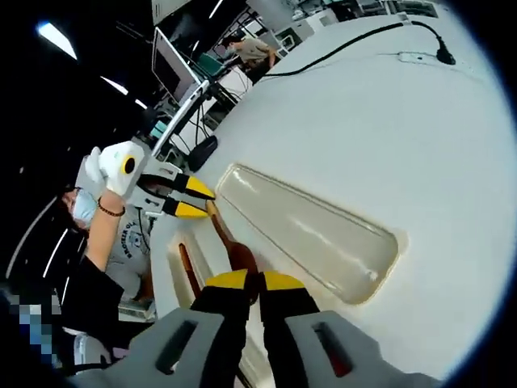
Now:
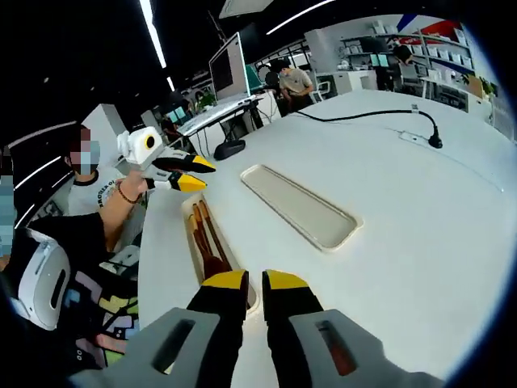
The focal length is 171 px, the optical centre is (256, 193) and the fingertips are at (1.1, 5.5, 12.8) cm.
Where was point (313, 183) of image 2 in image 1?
[310, 177]
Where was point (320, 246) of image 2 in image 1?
[348, 299]
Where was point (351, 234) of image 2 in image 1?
[392, 268]
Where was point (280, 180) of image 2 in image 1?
[265, 183]
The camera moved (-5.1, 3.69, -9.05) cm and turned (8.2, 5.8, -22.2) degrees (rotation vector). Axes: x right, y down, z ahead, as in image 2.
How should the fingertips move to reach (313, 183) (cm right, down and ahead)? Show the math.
In image 1: (310, 177)
Lens distortion: small
Corrected for the turn = (310, 177) rotated by (-8.2, -5.8, 22.2) degrees = (289, 219)
Shift in y = 219 - 183 = 36 px
Pixels from centre = 219 - 193 = 26 px
Depth = (focal length · move down - pixels from centre · move ahead) / shift = (171 · 3.69 - 26 · (-9.05)) / 36 = (630.99 - (-235.3)) / 36 = 866.29 / 36 = 24.1 cm
Right of the camera ≈ 8.3 cm
Down from the camera ≈ -1.6 cm
From the fingertips = (right, down, depth) - fingertips = (8.3, -1.6, 24.1) - (1.1, 5.5, 12.8) = (7.2, -7.1, 11.3) cm
Between the fingers? no
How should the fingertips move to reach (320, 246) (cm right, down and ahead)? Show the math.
In image 1: (348, 299)
Lens distortion: too large to triangulate
Depth ≈ 16.3 cm
Right of the camera ≈ 6.7 cm
Down from the camera ≈ 5.5 cm
From the fingertips = (right, down, depth) - fingertips = (6.7, 5.5, 16.3) - (1.1, 5.5, 12.8) = (5.6, 0.0, 3.5) cm
Between the fingers? no
